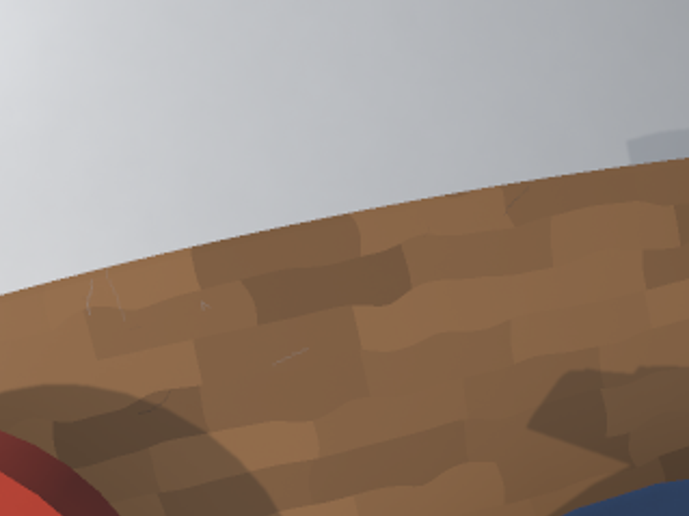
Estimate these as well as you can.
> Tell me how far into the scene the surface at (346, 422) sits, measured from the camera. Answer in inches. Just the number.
6.4
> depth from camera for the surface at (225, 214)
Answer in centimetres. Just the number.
99.5
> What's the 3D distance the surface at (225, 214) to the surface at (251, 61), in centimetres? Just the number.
22.7
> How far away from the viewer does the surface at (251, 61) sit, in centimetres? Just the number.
100.5
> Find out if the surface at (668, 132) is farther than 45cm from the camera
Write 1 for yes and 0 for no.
1
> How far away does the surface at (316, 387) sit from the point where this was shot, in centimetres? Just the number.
16.1
